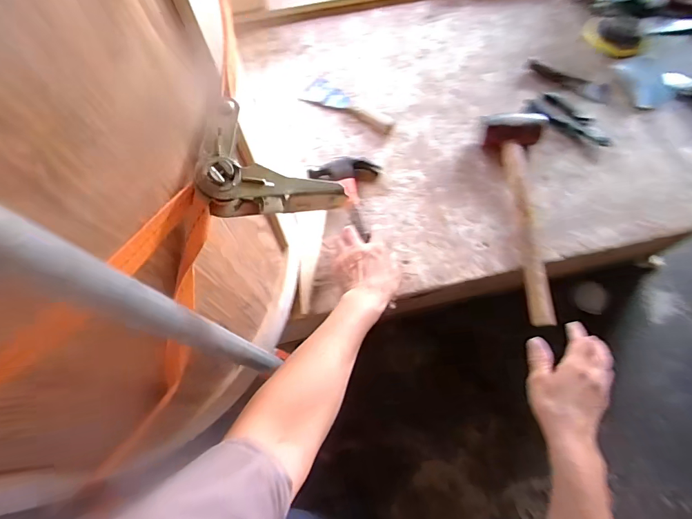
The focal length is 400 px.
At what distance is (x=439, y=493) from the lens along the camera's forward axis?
124.4cm

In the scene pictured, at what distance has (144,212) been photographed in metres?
0.250

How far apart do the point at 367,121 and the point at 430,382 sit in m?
0.885

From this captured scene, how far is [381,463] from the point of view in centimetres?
125.8

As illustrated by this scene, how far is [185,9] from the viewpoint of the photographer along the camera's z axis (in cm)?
24.9

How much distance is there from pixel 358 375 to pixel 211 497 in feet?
3.542

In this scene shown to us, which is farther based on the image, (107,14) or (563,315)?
(563,315)

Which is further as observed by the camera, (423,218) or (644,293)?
(644,293)

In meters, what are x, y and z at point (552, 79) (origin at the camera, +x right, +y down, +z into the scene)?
(0.398, -0.346, 0.776)

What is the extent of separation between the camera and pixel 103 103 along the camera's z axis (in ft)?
0.660

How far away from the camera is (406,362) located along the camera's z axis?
1325 mm

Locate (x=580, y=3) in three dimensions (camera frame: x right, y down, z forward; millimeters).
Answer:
(434, -473, 744)

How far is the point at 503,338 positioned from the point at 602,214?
1.948 feet

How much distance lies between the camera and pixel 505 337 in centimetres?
117.4

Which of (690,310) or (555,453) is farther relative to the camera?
(690,310)

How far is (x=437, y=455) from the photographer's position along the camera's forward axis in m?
1.264

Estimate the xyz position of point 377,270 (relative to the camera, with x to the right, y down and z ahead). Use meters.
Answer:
(0.047, 0.016, 0.590)

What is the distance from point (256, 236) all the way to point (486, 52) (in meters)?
0.645

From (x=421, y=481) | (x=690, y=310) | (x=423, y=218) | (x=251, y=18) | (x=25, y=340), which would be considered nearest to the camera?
(x=25, y=340)

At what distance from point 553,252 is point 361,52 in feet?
1.808

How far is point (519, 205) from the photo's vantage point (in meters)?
0.666

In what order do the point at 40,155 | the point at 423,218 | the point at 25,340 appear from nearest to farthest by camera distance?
the point at 40,155 → the point at 25,340 → the point at 423,218

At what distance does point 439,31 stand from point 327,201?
0.710m
